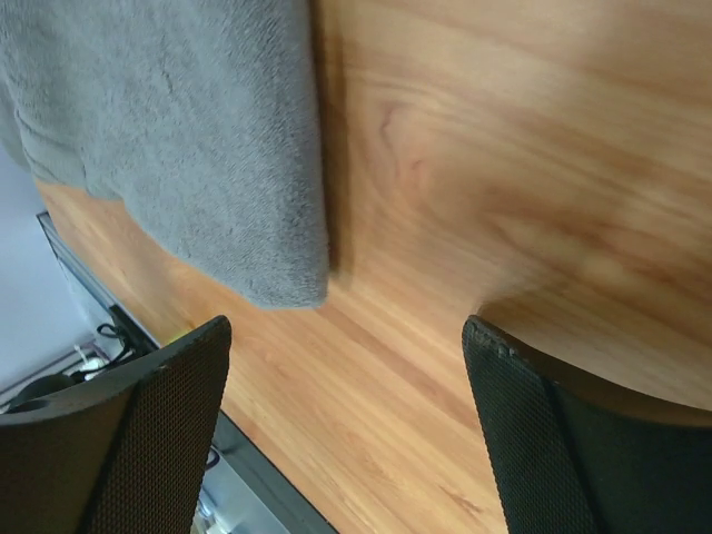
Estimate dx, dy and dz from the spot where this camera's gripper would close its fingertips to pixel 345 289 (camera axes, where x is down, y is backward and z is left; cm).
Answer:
(-0.9, -4.3, 0.1)

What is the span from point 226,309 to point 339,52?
8.39 inches

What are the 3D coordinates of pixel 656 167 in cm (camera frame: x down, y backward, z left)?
(-2.1, -9.2, -6.6)

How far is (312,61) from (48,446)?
4.80 inches

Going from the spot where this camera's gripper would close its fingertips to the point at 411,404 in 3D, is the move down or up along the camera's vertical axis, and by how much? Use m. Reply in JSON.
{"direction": "down", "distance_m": 0.045}

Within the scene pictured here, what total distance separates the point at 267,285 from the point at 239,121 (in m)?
0.07

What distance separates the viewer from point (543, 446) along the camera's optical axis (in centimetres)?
8.8

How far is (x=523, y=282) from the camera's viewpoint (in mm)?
128

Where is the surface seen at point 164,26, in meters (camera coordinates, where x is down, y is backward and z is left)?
(-0.097, -0.172, 0.076)

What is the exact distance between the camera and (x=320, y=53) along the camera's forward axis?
13.8 centimetres

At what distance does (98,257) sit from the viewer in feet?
1.64

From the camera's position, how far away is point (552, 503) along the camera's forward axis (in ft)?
0.28

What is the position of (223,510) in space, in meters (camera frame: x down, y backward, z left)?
(0.424, -0.737, 0.221)

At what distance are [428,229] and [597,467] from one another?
0.289 feet

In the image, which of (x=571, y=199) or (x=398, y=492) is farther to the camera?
(x=398, y=492)

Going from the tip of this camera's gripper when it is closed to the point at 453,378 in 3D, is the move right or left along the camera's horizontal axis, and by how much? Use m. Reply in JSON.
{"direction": "right", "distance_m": 0.042}

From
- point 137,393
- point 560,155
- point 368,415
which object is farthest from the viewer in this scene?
point 368,415

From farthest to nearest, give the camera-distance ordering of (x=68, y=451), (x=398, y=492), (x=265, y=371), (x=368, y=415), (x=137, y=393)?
(x=265, y=371) > (x=398, y=492) > (x=368, y=415) > (x=137, y=393) > (x=68, y=451)

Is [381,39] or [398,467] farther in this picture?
[398,467]

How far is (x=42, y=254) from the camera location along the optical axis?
664mm

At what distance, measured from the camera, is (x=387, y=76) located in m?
0.12

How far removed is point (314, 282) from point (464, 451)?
0.10 metres

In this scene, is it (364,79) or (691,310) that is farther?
(364,79)

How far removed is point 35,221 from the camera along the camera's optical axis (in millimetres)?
628

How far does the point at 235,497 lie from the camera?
610 millimetres

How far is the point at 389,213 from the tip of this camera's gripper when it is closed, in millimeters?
41

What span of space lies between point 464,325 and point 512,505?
0.195ft
